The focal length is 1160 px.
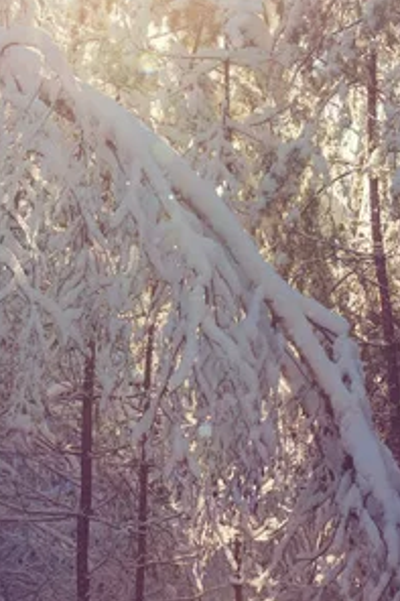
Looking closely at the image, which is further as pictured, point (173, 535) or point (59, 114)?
point (173, 535)

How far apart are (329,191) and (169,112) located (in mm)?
1920

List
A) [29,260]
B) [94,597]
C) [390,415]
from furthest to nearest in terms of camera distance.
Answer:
1. [94,597]
2. [390,415]
3. [29,260]

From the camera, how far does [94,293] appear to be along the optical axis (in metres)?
5.50

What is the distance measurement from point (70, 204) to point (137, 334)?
715 millimetres

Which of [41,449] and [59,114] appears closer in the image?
[59,114]

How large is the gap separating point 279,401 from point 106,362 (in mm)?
988

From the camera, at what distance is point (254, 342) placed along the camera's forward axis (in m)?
5.71

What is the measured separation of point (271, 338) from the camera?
5.83 metres

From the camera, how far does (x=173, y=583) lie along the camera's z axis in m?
14.8

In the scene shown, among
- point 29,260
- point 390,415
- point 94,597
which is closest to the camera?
point 29,260

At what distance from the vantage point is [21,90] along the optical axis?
5.70 meters

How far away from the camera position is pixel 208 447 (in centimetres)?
548

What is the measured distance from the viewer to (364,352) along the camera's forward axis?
41.3ft

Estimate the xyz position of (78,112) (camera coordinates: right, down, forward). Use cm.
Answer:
(-61, -93, 574)

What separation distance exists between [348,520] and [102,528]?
895cm

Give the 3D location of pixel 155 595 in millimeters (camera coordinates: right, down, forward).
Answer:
(-566, 3738, 14627)

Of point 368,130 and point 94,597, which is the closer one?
point 368,130

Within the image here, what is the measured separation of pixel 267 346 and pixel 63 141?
4.69ft

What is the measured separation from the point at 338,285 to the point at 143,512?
299 cm

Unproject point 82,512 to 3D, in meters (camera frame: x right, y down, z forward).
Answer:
(-1.13, 2.04, 11.11)

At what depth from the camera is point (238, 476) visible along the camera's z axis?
557 centimetres

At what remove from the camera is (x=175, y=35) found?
12.8m
